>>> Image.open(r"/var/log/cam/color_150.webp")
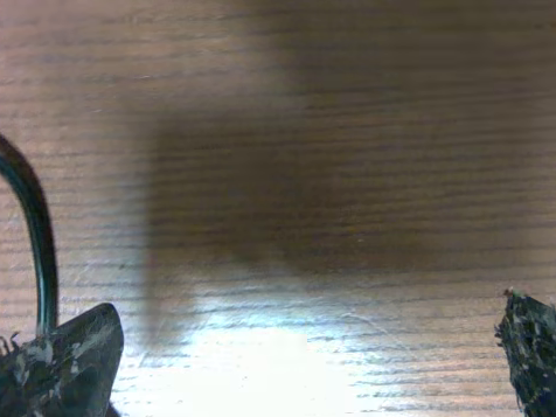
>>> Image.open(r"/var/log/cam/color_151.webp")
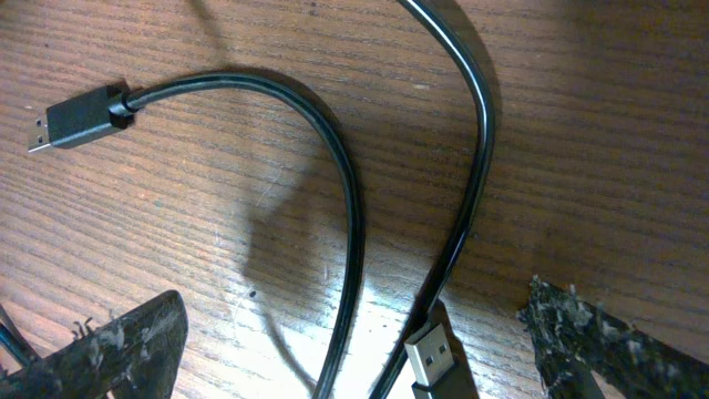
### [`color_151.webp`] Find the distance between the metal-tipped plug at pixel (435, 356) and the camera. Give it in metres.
approximately 0.096 m

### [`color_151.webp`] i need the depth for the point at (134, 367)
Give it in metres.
approximately 0.070 m

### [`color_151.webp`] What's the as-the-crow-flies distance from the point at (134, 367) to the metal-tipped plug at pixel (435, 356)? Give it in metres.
approximately 0.071 m

